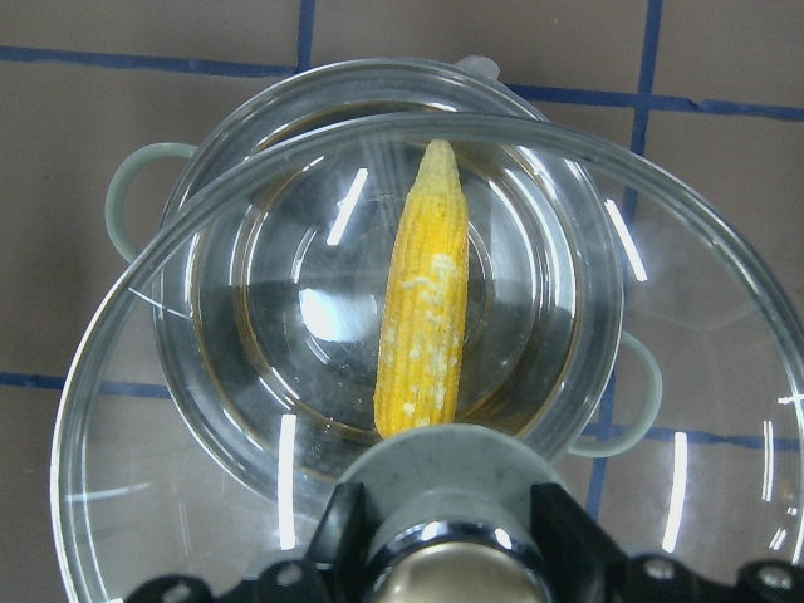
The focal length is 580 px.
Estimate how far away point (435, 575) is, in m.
0.120
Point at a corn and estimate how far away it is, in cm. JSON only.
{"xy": [425, 298], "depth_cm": 33.0}
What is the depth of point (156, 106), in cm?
41.8
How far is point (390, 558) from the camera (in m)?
0.125
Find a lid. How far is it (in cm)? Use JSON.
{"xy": [712, 476], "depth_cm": 43.9}
